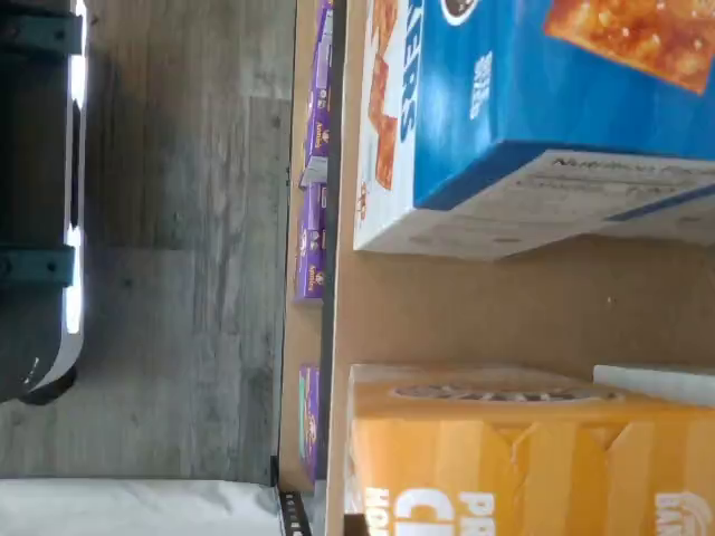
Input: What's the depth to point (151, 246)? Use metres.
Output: ~1.030 metres
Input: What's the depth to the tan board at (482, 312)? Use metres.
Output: ~0.350 metres
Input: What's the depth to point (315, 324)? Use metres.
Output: ~0.995 metres
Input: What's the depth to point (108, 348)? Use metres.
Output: ~1.009 metres
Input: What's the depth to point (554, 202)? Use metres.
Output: ~0.191 metres
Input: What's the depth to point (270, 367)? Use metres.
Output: ~1.046 metres
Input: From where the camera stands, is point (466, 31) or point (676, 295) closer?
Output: point (466, 31)
